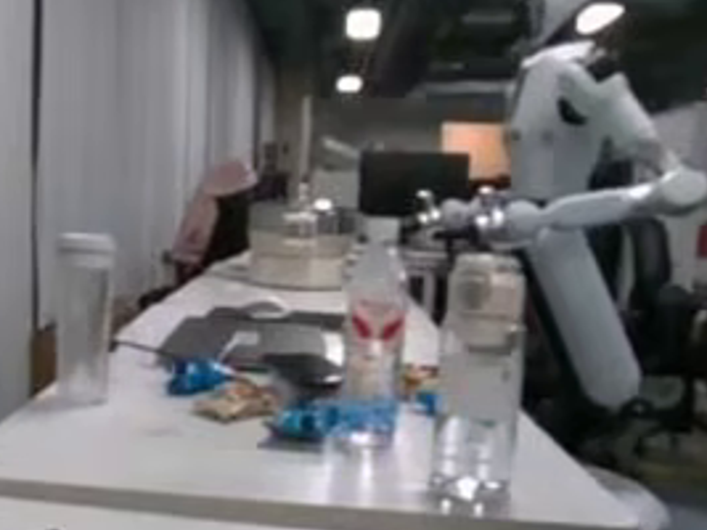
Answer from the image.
Input: distance camera pixel (178, 35)
Reply in plain English.
Output: Along the camera's viewing axis, pixel (178, 35) is 5.52 meters out.
Input: Measure pixel (178, 35) to pixel (692, 226), straight line. Reply in plain English.
Output: Taking depth into account, pixel (178, 35) and pixel (692, 226) are 3.19 meters apart.
Input: Which one is less deep in the scene, pixel (692, 226) or pixel (104, 99)? Reply in plain English.
Output: Looking at pixel (692, 226) and pixel (104, 99), the camera sits closer to pixel (104, 99).
Input: Tell me how far into the scene pixel (115, 30) sits, measured from the camera. Reply in plain English.
Output: The camera sees pixel (115, 30) at a depth of 4.07 meters.
Input: What's the range from the camera to pixel (255, 282)? Reply in plain English.
Output: The distance from the camera to pixel (255, 282) is 2.37 meters.
Input: I need to know if pixel (705, 266) is closer than 13 meters to the camera.
Output: Yes
Input: Depth to pixel (528, 170), please. Reply in plain English.
Output: The camera sees pixel (528, 170) at a depth of 2.36 meters.
